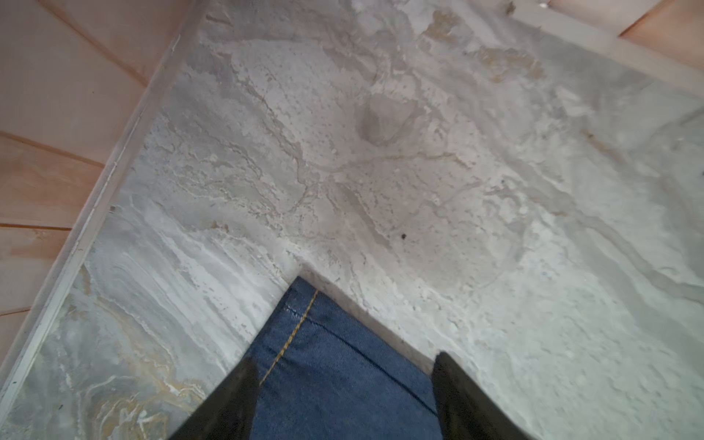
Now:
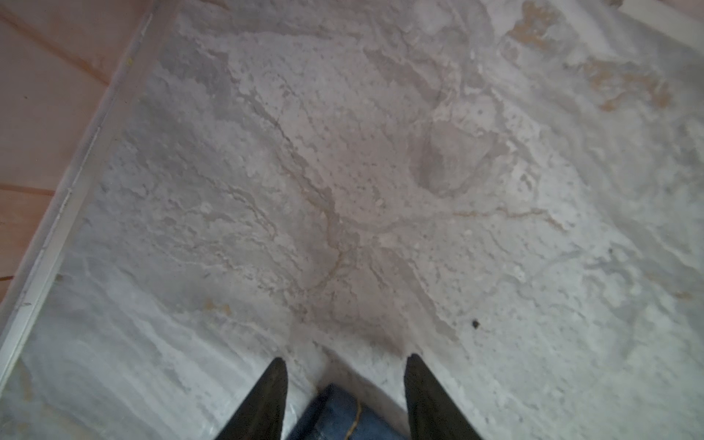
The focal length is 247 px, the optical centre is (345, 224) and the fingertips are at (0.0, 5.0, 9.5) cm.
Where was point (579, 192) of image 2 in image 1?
[478, 140]
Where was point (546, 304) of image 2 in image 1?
[456, 221]
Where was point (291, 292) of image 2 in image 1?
[271, 215]
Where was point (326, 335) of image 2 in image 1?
[296, 245]
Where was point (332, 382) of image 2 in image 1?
[298, 276]
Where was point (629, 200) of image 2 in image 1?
[515, 145]
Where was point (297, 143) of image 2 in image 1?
[277, 112]
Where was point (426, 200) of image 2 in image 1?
[367, 148]
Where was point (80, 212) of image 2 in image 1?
[128, 163]
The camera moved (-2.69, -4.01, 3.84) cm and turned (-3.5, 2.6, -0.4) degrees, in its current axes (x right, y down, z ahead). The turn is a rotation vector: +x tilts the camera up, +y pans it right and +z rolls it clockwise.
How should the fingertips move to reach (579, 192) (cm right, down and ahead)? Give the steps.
Same point in image 1: (478, 140)
Lens distortion: small
Corrected for the turn = (478, 140) rotated by (3.5, -2.6, 0.4) degrees = (467, 126)
Disparity in x = 467 - 579 = -112 px
Pixels from centre = 467 - 345 = 122 px
Depth = (focal length * move right - pixels from centre * move ahead) / disparity = (247 * (-2.69) - 122 * 3.84) / (-112) = (-664.43 - 468.48) / (-112) = -1132.91 / (-112) = 10.1 cm
Right of the camera = (x - centre x) * depth / focal length = (579 - 345) * 10.1 / 247 = 9.6 cm
Down from the camera = (y - centre y) * depth / focal length = (192 - 224) * 10.1 / 247 = -1.3 cm
Offset = (right, down, depth) - fingertips = (9.6, -1.3, 10.1) - (0.0, 5.0, 9.5) = (9.6, -6.3, 0.6) cm
Between the fingers? no
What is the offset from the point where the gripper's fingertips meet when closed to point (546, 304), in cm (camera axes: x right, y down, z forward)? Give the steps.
Same point in image 1: (456, 221)
Lens distortion: small
Corrected for the turn = (456, 221) rotated by (3.5, -2.6, 0.4) degrees = (443, 207)
Disparity in x = 443 - 546 = -103 px
Pixels from centre = 443 - 345 = 98 px
Depth = (focal length * move right - pixels from centre * move ahead) / disparity = (247 * (-2.69) - 98 * 3.84) / (-103) = (-664.43 - 376.32) / (-103) = -1040.75 / (-103) = 10.1 cm
Right of the camera ~ 8.2 cm
Down from the camera ~ 3.0 cm
Offset = (right, down, depth) - fingertips = (8.2, 3.0, 10.1) - (0.0, 5.0, 9.5) = (8.2, -2.0, 0.6) cm
Between the fingers? no
